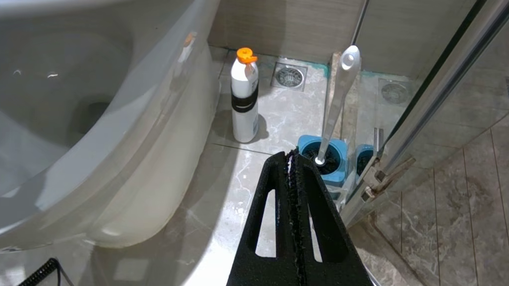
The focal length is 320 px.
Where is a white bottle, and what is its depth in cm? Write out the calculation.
Position in the image: (245, 73)
Opposite edges: (231, 95), (257, 95)
Size in pixels = 257 - 231 = 26 px
Real size: about 5.5 cm
Depth = focal length * real size / size in pixels = 320 * 5.5 / 26 = 67.7 cm
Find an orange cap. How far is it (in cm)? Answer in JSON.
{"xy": [245, 52], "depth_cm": 61.1}
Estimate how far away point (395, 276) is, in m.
0.633
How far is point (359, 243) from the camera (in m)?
0.658
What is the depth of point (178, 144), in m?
0.679
